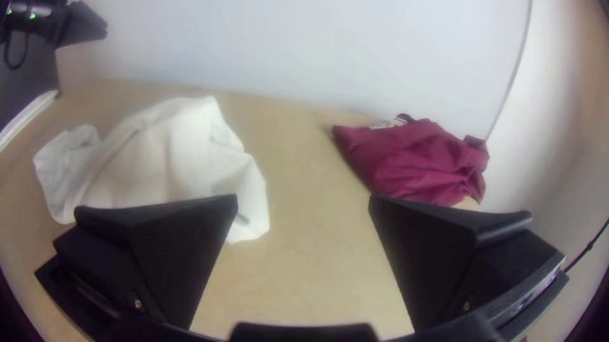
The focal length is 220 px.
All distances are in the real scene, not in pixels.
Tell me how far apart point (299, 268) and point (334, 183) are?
0.13m

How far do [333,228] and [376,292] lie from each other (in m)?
0.09

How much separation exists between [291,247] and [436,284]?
0.17 metres

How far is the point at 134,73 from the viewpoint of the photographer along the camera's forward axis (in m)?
0.60

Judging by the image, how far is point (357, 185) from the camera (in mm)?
293

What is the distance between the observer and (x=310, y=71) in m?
0.56

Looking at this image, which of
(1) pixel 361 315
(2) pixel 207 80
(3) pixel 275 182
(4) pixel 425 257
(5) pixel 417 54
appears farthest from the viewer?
(2) pixel 207 80

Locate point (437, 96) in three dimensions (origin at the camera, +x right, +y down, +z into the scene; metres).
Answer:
(0.384, -0.142, 0.539)

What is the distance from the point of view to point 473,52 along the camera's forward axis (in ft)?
1.44

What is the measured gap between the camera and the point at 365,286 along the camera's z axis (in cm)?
17.3

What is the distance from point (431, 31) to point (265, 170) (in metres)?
0.53

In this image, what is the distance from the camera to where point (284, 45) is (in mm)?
524

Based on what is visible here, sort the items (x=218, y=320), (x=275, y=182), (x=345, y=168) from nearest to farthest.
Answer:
(x=218, y=320) < (x=275, y=182) < (x=345, y=168)

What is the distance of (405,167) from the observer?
286mm

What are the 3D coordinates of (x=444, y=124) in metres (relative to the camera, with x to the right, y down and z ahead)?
(0.436, -0.066, 0.581)

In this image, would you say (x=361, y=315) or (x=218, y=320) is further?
(x=361, y=315)

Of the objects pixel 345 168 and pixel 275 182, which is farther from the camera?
pixel 345 168

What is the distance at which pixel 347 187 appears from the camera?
287mm

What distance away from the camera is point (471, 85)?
49.4cm

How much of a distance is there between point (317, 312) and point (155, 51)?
0.80m

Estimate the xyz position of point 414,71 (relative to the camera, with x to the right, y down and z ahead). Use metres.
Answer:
(0.296, -0.201, 0.513)

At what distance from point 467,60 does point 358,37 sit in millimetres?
333

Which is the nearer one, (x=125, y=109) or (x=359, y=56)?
(x=125, y=109)
